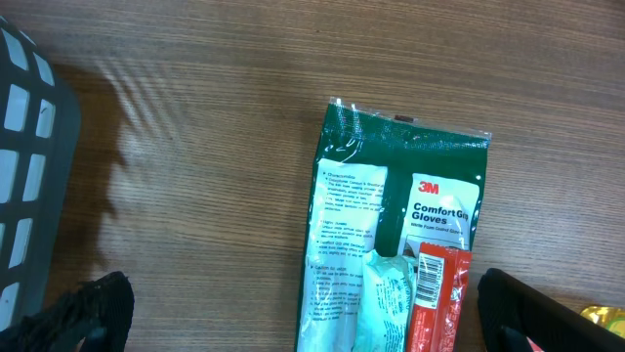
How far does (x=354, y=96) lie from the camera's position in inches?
9.98

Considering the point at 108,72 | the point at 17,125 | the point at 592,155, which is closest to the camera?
the point at 17,125

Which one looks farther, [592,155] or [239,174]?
[592,155]

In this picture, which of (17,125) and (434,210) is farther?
(434,210)

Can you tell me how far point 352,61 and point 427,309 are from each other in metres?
0.190

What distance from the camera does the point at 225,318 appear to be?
9.20 inches

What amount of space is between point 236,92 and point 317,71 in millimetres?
65

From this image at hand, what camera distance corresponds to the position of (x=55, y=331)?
6.3cm

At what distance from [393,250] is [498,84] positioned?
16.9 cm

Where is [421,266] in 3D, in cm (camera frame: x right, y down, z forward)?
(6.9, 5.8, 20.4)

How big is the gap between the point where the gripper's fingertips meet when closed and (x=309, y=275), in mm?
135

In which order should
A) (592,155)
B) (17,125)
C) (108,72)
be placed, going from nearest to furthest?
(17,125) → (108,72) → (592,155)

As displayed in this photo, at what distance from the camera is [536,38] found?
0.902 ft

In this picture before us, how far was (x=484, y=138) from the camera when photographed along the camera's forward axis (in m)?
0.254

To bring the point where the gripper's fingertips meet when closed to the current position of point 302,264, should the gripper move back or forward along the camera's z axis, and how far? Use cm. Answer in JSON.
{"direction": "forward", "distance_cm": 13.6}

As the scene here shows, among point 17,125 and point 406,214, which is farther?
point 406,214

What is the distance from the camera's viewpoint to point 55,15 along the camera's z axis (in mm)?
230

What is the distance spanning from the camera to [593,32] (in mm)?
282

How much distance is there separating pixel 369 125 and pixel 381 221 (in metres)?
0.071

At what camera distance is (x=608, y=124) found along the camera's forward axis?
0.916ft

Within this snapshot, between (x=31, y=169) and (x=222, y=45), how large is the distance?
5.82 inches

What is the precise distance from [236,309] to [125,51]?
209mm

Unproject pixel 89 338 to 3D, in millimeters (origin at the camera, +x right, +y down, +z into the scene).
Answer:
(-54, 39, 76)

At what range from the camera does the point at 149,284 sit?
229 millimetres

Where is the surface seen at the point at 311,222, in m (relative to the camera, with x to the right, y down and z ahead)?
(-0.002, 0.033, 0.230)

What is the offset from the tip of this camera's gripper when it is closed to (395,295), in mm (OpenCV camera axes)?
(53, 43, 108)

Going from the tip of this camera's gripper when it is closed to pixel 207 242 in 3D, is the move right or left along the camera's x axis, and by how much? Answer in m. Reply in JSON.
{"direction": "left", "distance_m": 0.078}
